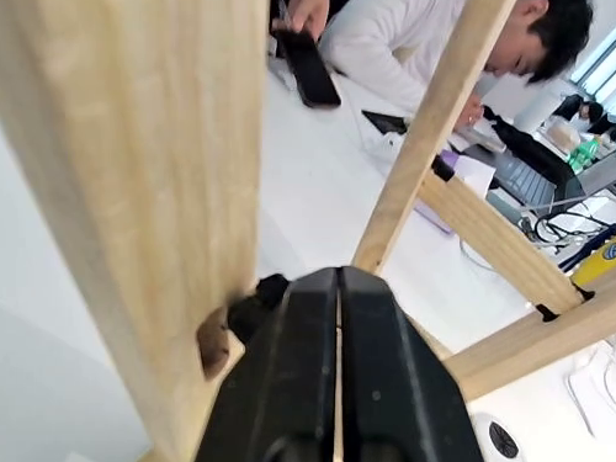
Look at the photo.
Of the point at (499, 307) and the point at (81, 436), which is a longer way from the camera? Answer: The point at (499, 307).
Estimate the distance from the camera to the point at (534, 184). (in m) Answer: 0.917 m.
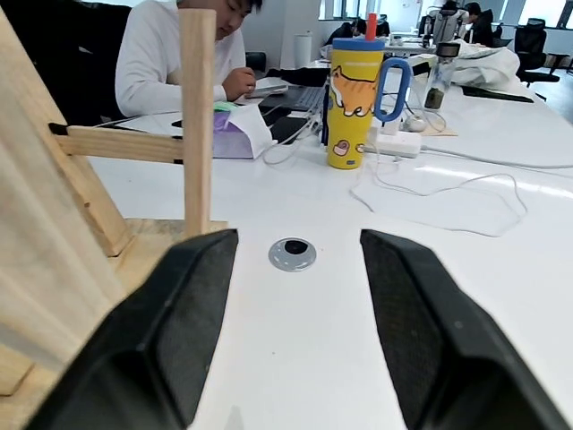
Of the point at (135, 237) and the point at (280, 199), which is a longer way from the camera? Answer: The point at (280, 199).
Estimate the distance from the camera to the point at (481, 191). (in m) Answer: 0.464 m.
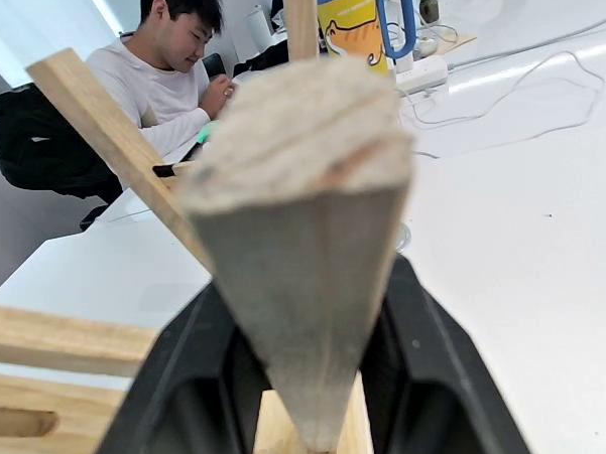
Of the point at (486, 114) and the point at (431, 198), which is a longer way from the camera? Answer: The point at (486, 114).
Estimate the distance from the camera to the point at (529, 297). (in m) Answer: 0.231 m.
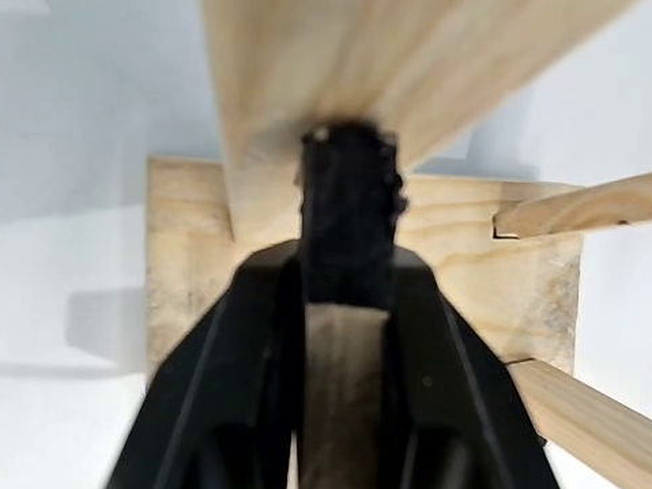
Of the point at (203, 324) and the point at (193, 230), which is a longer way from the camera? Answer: The point at (193, 230).
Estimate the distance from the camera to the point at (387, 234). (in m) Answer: 0.064 m.
